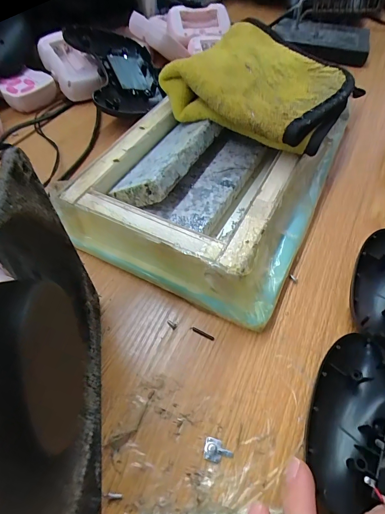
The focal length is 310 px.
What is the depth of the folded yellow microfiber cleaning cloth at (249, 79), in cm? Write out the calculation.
Edge pixels: (163, 67), (317, 152)
Physical size ≈ 15.4 cm
Size in pixels = √((317 − 163)² + (152 − 67)²) = 176 px
Depth = focal length × physical size / size in pixels = 310 × 15.4 / 176 = 27.1 cm
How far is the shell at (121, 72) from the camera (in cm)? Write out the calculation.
Edge pixels: (93, 27), (135, 116)
Physical size ≈ 10.9 cm
Size in pixels = √((135 − 93)² + (116 − 27)²) = 98 px
Depth = focal length × physical size / size in pixels = 310 × 10.9 / 98 = 34.5 cm
